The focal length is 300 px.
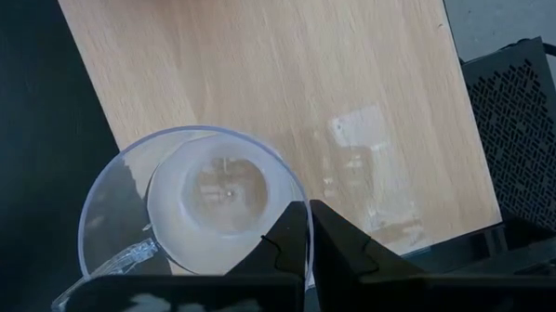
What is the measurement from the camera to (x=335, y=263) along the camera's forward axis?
0.221 ft

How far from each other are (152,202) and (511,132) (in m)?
0.691

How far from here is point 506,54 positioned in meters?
0.582

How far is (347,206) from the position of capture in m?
0.167

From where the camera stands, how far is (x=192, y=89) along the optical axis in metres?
0.158

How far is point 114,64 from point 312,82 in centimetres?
10.4

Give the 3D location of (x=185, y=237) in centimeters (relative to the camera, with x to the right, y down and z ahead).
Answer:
(-4.9, 4.3, 15.7)

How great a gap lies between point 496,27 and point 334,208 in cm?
132.6

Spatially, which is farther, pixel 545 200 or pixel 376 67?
pixel 545 200

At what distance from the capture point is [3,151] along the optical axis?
25.3cm

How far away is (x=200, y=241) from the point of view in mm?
158

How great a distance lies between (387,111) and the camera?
0.530 feet

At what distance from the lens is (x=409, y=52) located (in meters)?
0.158

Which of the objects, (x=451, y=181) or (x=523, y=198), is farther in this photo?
(x=523, y=198)

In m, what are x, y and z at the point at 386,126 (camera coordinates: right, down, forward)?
(0.058, -0.016, 0.162)

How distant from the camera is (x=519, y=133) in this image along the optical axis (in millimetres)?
594

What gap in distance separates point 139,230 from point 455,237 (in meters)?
0.172

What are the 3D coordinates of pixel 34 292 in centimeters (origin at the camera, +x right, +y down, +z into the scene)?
(-22.3, 12.5, 26.9)

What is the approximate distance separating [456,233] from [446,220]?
1.1cm

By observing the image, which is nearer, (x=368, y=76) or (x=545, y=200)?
(x=368, y=76)

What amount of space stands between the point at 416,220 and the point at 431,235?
0.043 ft
